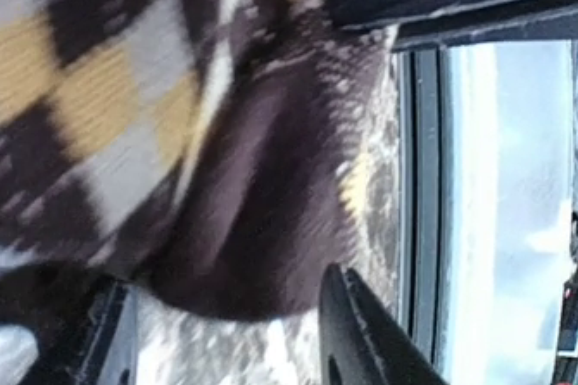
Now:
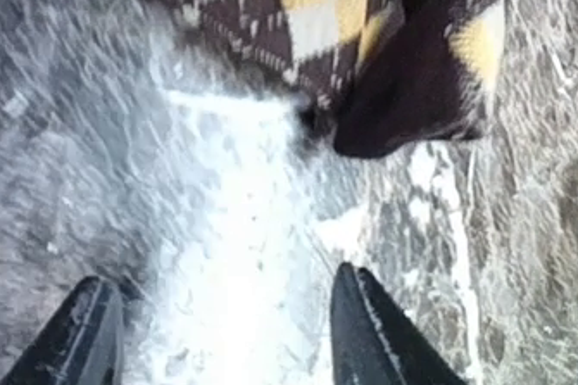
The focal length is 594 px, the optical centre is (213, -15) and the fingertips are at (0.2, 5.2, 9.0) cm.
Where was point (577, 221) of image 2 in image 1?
[383, 234]
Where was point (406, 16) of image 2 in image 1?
[236, 80]
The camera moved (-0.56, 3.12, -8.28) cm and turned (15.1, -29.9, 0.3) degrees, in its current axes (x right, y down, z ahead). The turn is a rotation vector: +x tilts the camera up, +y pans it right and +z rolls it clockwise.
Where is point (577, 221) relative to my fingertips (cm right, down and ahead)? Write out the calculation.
Same point in image 1: (383, 234)
Lens distortion: large, but it has little effect on this depth
Without the rotation = (383, 234) rotated by (-15.1, 29.9, -0.3) degrees = (936, 623)
Parallax in y = 623 - 221 = 402 px
Pixels from centre = 623 - (-15) = 638 px
Depth = (focal length * move down - pixels from centre * move ahead) / parallax = (594 * 3.12 - 638 * (-8.28)) / 402 = (1853.28 - (-5282.64)) / 402 = 7135.92 / 402 = 17.8 cm
Right of the camera: about 13.4 cm
Down from the camera: about 8.6 cm
Offset = (right, down, depth) - fingertips = (13.4, 8.6, 17.8) - (0.2, 5.2, 9.0) = (13.2, 3.4, 8.8) cm
Between the fingers? no
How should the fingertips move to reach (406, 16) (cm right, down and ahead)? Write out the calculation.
Same point in image 1: (236, 80)
Lens distortion: small
Without the rotation = (236, 80) rotated by (-15.1, 29.9, -0.3) degrees = (609, 291)
Parallax in y = 291 - 16 = 275 px
Pixels from centre = 291 - (-15) = 306 px
Depth = (focal length * move down - pixels from centre * move ahead) / parallax = (594 * 3.12 - 306 * (-8.28)) / 275 = (1853.28 - (-2533.68)) / 275 = 4386.96 / 275 = 16.0 cm
Right of the camera: about 5.4 cm
Down from the camera: about 0.9 cm
Offset = (right, down, depth) - fingertips = (5.4, 0.9, 16.0) - (0.2, 5.2, 9.0) = (5.2, -4.3, 7.0) cm
Between the fingers? no
